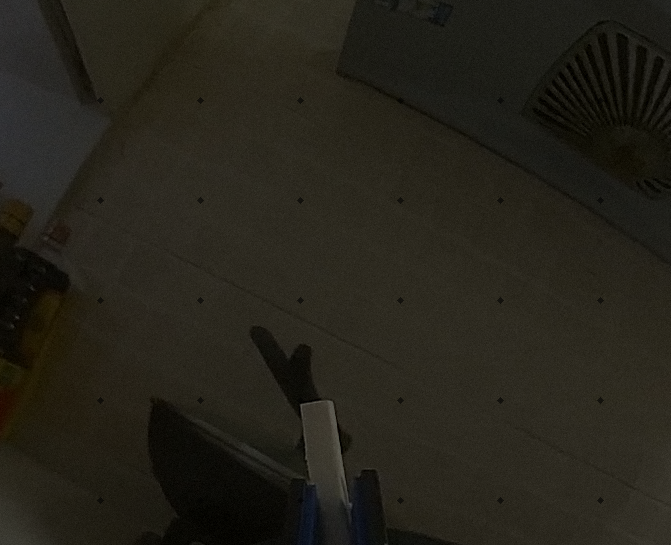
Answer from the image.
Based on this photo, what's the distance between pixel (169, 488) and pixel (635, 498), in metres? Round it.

about 0.78 m

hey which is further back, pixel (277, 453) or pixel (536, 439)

pixel (536, 439)

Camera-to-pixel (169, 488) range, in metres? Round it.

about 0.48 m

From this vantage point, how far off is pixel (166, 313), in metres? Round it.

about 0.84 m

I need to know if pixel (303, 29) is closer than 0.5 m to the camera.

no

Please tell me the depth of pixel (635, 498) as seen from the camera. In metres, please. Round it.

about 0.87 m

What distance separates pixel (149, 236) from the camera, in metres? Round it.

about 0.86 m

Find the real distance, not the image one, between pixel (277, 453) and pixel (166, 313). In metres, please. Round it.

about 0.43 m

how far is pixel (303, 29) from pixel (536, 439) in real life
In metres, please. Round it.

about 0.78 m

